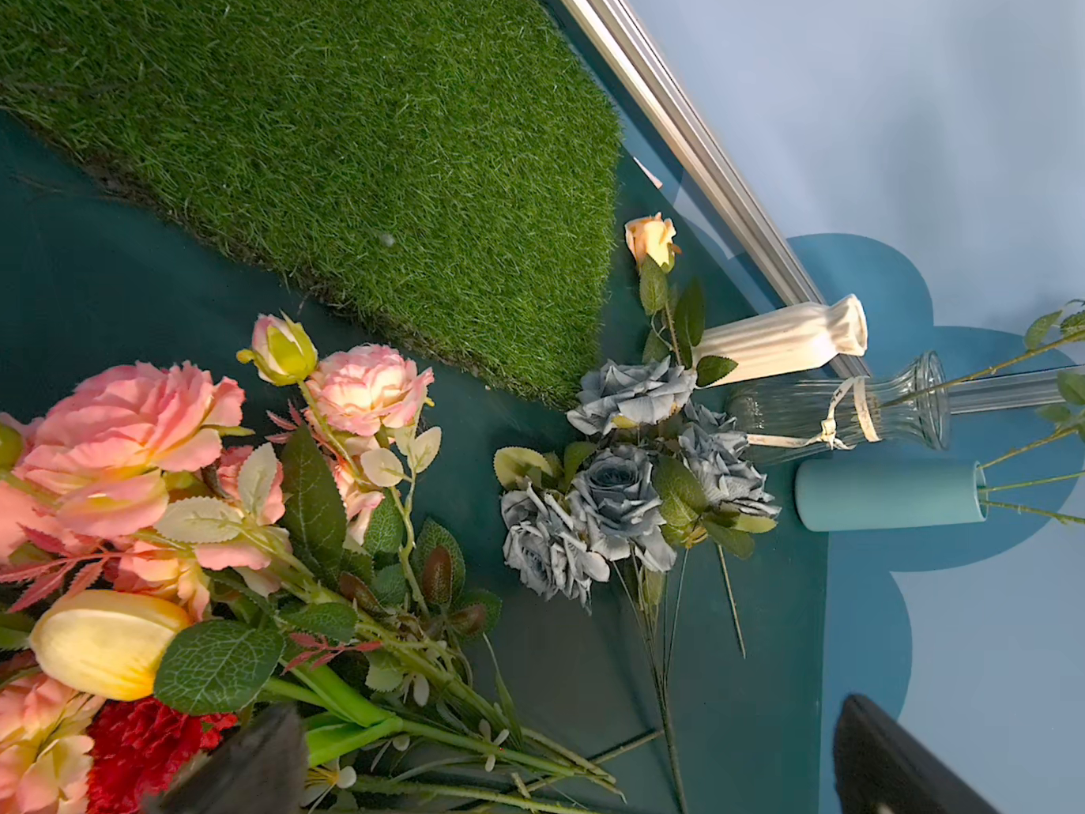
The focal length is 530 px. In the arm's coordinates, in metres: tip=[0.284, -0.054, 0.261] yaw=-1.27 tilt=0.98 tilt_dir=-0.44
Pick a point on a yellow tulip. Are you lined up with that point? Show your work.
Yellow tulip: pixel (102, 637)
Going straight down, the gripper lands at: (256, 595)
Gap right in the picture ≈ -0.049 m
Gap up in the picture ≈ -0.007 m
Picture right, in the arm's axes = (cos(yaw), sin(yaw)) = (cos(-1.27), sin(-1.27)) = (0.296, -0.955)
Picture up, in the arm's axes = (-sin(yaw), cos(yaw)) = (0.955, 0.296)
Move = gap right × picture right + gap up × picture up = -0.049 × (0.296, -0.955) + (-0.007) × (0.955, 0.296) = (-0.021, 0.045) m
Goal = tip + move = (0.284, -0.054) + (-0.021, 0.045) = (0.263, -0.009) m
Distance to move = √((-0.021)² + 0.045²) = 0.050 m
Lined up (within 0.02 m)? 0.050 ≥ 0.02, so no
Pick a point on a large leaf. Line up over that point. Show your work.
Large leaf: pixel (218, 664)
Going straight down, the gripper lands at: (256, 595)
Gap right in the picture ≈ -0.016 m
Gap up in the picture ≈ -0.019 m
Picture right, in the arm's axes = (cos(yaw), sin(yaw)) = (cos(-1.27), sin(-1.27)) = (0.296, -0.955)
Picture up, in the arm's axes = (-sin(yaw), cos(yaw)) = (0.955, 0.296)
Move = gap right × picture right + gap up × picture up = -0.016 × (0.296, -0.955) + (-0.019) × (0.955, 0.296) = (-0.023, 0.010) m
Goal = tip + move = (0.284, -0.054) + (-0.023, 0.010) = (0.261, -0.044) m
Distance to move = √((-0.023)² + 0.010²) = 0.025 m
Lined up to begin with (within 0.02 m)? 0.025 ≥ 0.02, so no
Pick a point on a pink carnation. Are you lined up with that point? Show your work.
Pink carnation: pixel (366, 387)
Going straight down, the gripper lands at: (256, 595)
Gap right in the picture ≈ 0.038 m
Gap up in the picture ≈ 0.088 m
Picture right, in the arm's axes = (cos(yaw), sin(yaw)) = (cos(-1.27), sin(-1.27)) = (0.296, -0.955)
Picture up, in the arm's axes = (-sin(yaw), cos(yaw)) = (0.955, 0.296)
Move = gap right × picture right + gap up × picture up = 0.038 × (0.296, -0.955) + 0.088 × (0.955, 0.296) = (0.095, -0.010) m
Goal = tip + move = (0.284, -0.054) + (0.095, -0.010) = (0.379, -0.064) m
Distance to move = √(0.095² + (-0.010)²) = 0.096 m
Lined up (within 0.02 m)? 0.096 ≥ 0.02, so no
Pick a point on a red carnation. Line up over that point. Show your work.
Red carnation: pixel (149, 739)
Going straight down, the gripper lands at: (256, 595)
Gap right in the picture ≈ -0.030 m
Gap up in the picture ≈ -0.046 m
Picture right, in the arm's axes = (cos(yaw), sin(yaw)) = (cos(-1.27), sin(-1.27)) = (0.296, -0.955)
Picture up, in the arm's axes = (-sin(yaw), cos(yaw)) = (0.955, 0.296)
Move = gap right × picture right + gap up × picture up = -0.030 × (0.296, -0.955) + (-0.046) × (0.955, 0.296) = (-0.053, 0.015) m
Goal = tip + move = (0.284, -0.054) + (-0.053, 0.015) = (0.231, -0.039) m
Distance to move = √((-0.053)² + 0.015²) = 0.055 m
Lined up to begin with (within 0.02 m)? 0.055 ≥ 0.02, so no
